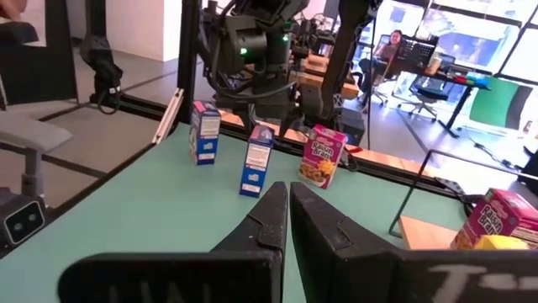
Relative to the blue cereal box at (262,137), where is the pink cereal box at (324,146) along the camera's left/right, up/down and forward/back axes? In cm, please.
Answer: right: 12.6 cm, then down: 1.6 cm, then forward: 8.3 cm
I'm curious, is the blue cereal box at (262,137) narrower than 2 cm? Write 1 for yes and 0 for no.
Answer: 0
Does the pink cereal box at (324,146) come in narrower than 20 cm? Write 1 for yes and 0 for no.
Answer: 1
